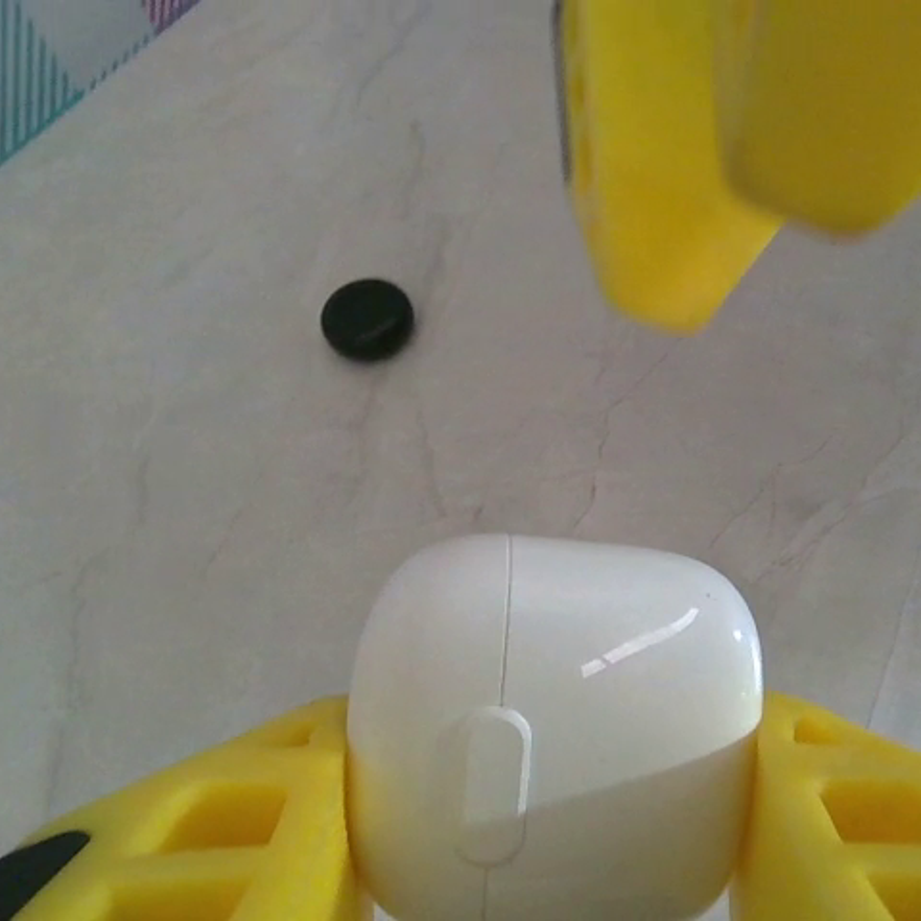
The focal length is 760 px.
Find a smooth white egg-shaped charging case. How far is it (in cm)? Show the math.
Pixel: (553, 710)
Endpoints: (348, 728), (755, 728)
Apparent span = 755 - 348 = 407 px
Physical span ~ 4.1 cm
Depth = focal length * physical span / apparent span = 760 * 4.1 / 407 = 7.7 cm
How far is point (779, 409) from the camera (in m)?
0.371
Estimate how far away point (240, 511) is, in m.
0.360
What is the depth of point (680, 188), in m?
0.081
